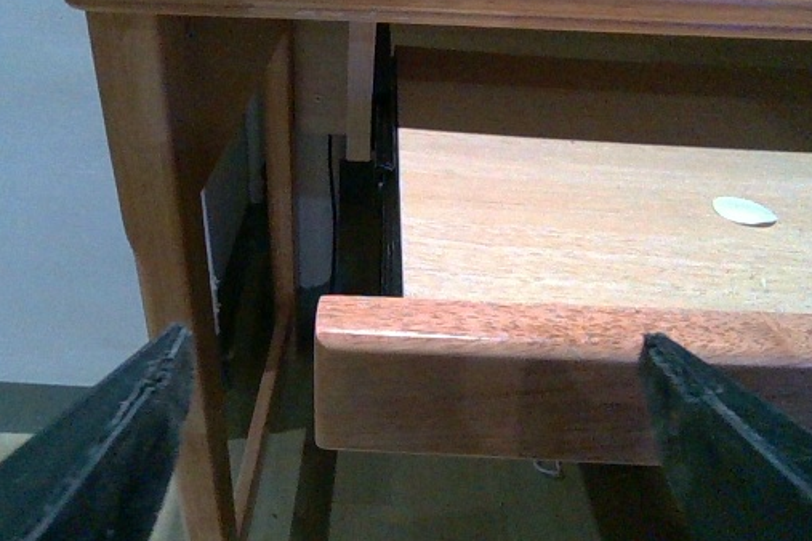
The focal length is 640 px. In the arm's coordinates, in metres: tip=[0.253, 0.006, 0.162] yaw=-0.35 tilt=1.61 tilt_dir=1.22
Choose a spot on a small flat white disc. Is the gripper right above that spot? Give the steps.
Small flat white disc: pixel (742, 212)
Spot straight below the gripper: below the picture
Offset right in the picture ≈ 0.159 m
Offset up in the picture ≈ 0.161 m
Picture right, in the arm's axes = (cos(yaw), sin(yaw)) = (cos(-0.35), sin(-0.35)) = (0.939, -0.343)
Picture up, in the arm's axes = (-sin(yaw), cos(yaw)) = (0.343, 0.939)
Move = offset right × picture right + offset up × picture up = 0.159 × (0.939, -0.343) + 0.161 × (0.343, 0.939) = (0.205, 0.097) m
New position = tip + move = (0.253, 0.006) + (0.205, 0.097) = (0.458, 0.103) m
Distance to move = √(0.205² + 0.097²) = 0.227 m
Lined up (within 0.02 m)? 0.227 ≥ 0.02, so no
